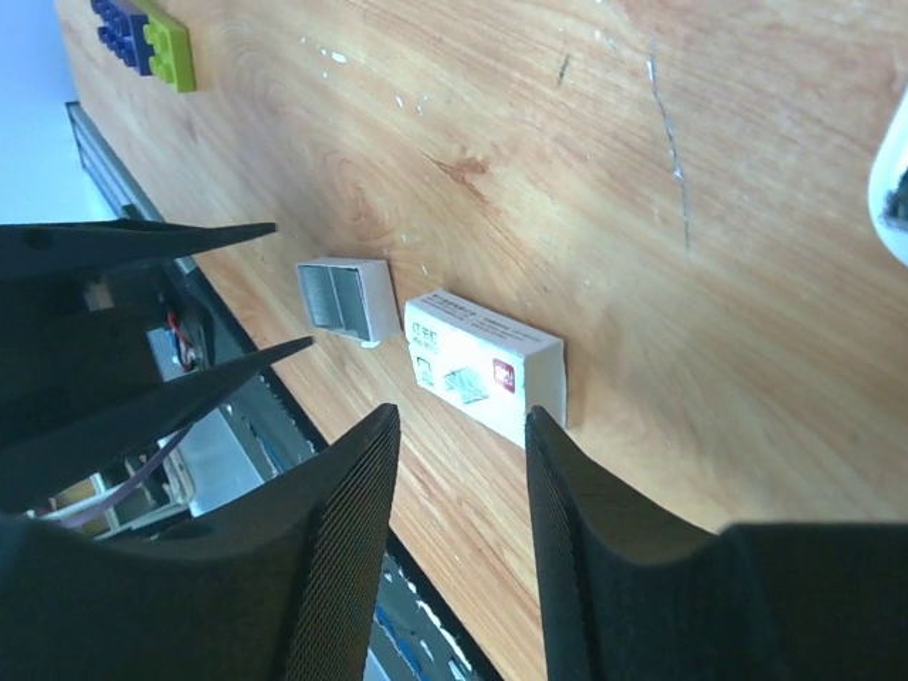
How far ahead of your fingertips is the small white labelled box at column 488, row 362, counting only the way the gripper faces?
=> 0.9 inches
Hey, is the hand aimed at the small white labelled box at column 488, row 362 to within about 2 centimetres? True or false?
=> True
